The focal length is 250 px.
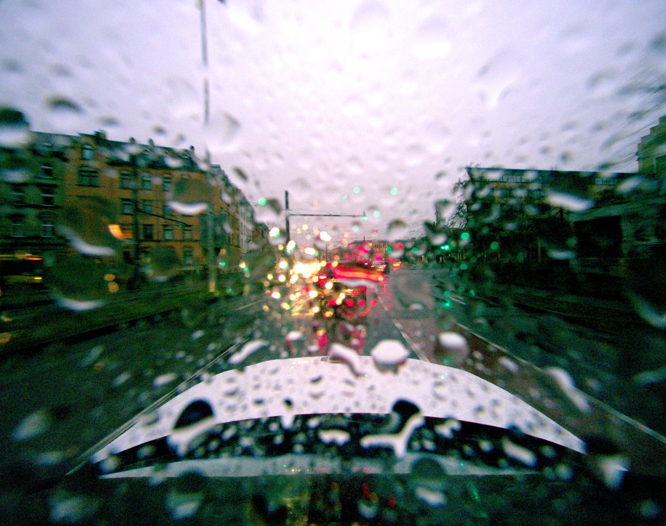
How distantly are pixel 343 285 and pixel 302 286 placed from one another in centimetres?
130

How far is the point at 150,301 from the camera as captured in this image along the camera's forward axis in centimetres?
874

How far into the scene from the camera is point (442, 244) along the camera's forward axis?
20872mm

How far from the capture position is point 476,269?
58.8 feet

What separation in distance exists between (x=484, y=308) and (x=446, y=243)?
543 inches

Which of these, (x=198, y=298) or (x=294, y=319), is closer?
(x=294, y=319)

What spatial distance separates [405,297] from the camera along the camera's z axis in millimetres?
10444

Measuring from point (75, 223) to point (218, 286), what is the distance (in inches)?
1271

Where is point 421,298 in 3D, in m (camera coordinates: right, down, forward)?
(3.36, 1.48, 10.01)

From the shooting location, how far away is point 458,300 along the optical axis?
9.61 metres

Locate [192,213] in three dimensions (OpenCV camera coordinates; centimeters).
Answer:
(-2076, -676, 3571)

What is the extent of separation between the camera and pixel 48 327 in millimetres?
5417

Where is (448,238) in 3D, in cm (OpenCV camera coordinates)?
(1055, -218, 2365)

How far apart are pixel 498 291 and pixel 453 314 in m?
5.56

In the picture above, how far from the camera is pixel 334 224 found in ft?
25.8

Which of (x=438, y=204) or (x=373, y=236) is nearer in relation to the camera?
(x=373, y=236)

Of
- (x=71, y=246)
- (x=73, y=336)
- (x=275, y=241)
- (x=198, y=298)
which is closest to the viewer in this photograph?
(x=73, y=336)

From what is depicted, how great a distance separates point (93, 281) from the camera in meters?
30.8

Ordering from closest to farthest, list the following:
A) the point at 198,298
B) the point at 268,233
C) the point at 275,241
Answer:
1. the point at 198,298
2. the point at 268,233
3. the point at 275,241

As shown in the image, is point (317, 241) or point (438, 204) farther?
point (438, 204)

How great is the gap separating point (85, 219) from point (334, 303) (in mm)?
40532

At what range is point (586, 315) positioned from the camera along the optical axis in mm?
6219

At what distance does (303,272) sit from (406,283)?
11356mm
